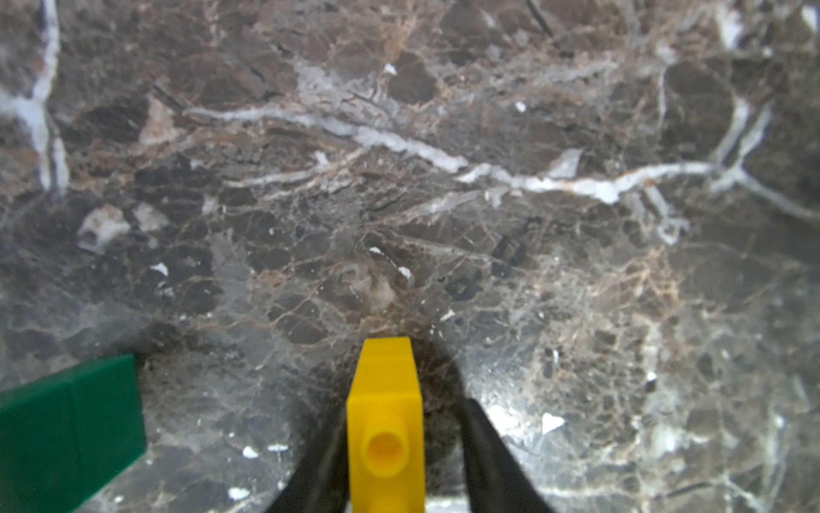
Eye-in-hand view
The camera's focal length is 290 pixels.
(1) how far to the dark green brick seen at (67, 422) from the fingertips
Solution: 0.091 m
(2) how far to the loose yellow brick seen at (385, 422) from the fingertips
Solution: 0.043 m
